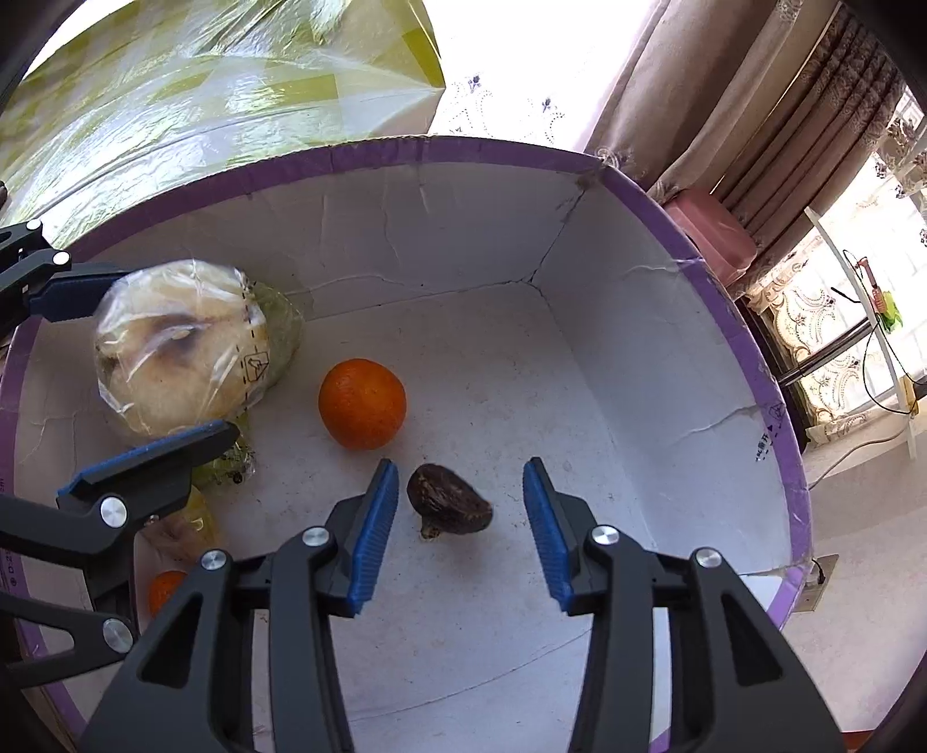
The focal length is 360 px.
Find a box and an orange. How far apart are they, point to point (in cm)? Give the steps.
Box: at (667, 220), depth ≈ 14.7 cm
Orange: at (362, 403), depth ≈ 16.1 cm
Offset in the image plane ≈ 17.7 cm
Depth offset = 16.1 − 14.7 = 1.4 cm
Straight-line distance = √(offset in the image plane² + depth offset²) = √(17.7² + 1.4²) = 17.8 cm
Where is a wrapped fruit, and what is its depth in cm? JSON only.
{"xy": [180, 348], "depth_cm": 8.0}
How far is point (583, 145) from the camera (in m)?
0.797
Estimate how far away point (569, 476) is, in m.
0.204
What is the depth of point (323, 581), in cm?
6.5
